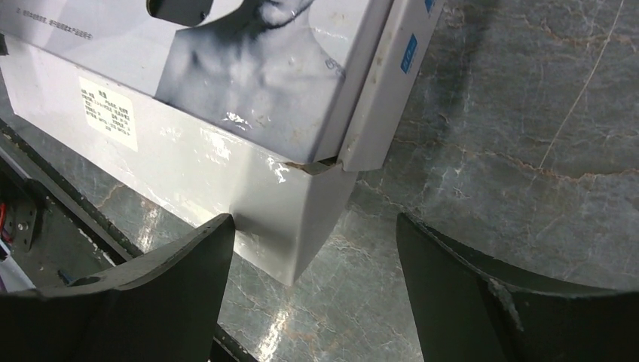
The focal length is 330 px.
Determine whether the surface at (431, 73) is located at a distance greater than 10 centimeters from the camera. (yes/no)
yes
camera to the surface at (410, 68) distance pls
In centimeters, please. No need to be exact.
about 16 centimeters
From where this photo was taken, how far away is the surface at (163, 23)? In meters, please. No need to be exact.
about 0.15 meters
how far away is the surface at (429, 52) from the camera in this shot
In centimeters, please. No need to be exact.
about 18 centimeters
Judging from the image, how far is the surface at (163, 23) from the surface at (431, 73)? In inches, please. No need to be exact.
about 5 inches
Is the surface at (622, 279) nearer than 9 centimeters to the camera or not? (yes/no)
no
